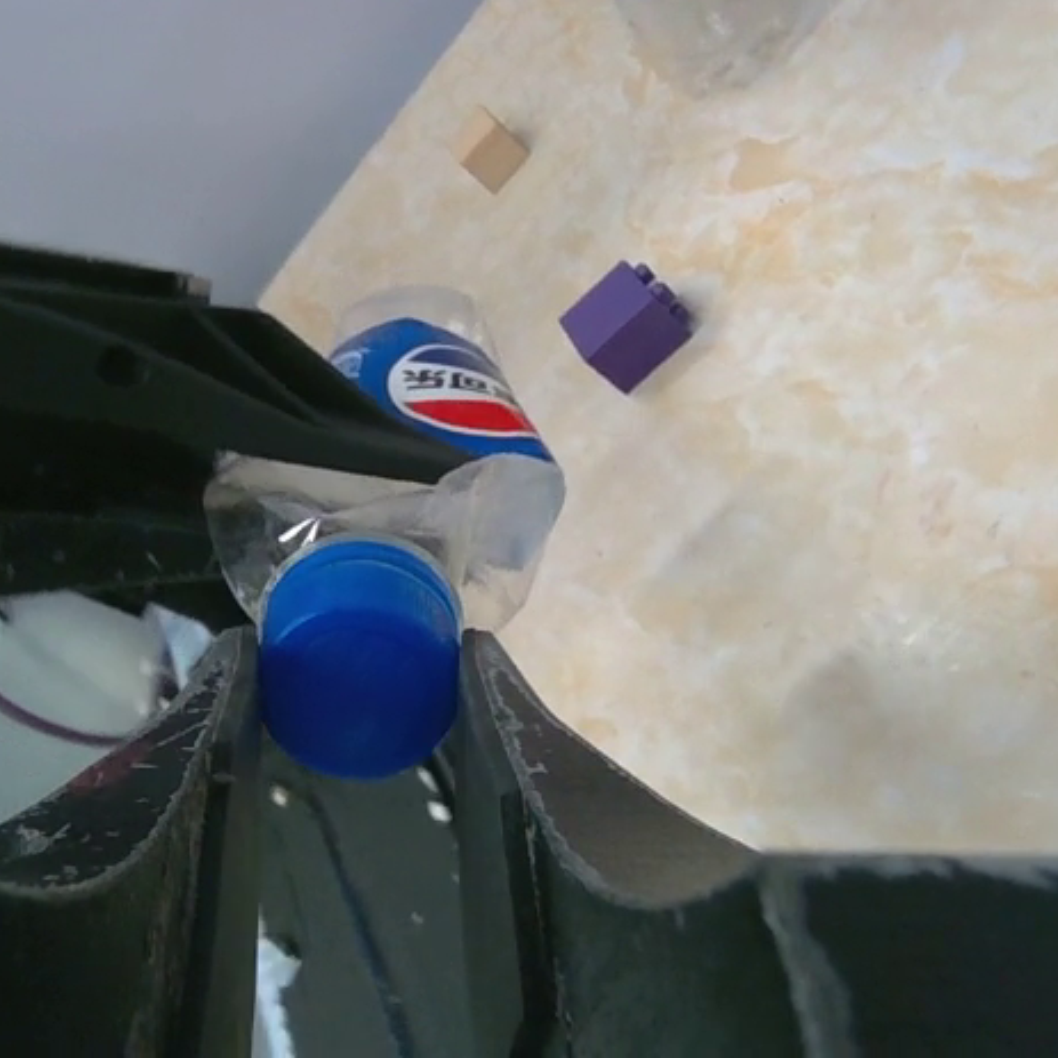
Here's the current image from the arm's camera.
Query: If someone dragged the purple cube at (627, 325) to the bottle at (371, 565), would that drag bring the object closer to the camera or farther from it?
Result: Closer.
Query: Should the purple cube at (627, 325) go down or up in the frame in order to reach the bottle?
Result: Down.
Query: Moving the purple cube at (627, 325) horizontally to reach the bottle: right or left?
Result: Left.
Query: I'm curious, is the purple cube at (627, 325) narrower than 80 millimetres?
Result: Yes.
